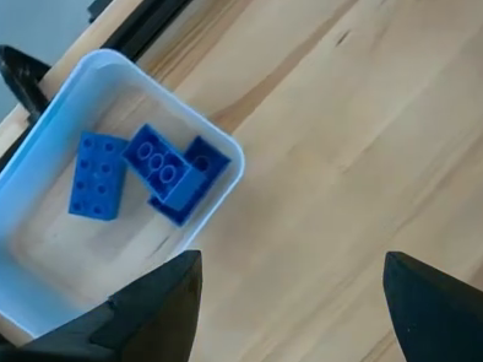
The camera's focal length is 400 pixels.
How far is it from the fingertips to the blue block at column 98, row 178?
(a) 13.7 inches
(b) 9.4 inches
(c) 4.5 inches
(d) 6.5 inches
b
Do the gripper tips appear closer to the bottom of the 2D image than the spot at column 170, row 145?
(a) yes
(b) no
a
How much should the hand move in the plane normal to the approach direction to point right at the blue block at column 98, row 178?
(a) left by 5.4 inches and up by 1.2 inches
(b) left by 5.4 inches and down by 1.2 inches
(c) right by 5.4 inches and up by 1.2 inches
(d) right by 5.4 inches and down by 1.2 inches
b
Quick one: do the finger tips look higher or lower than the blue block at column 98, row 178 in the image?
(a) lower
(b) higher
a
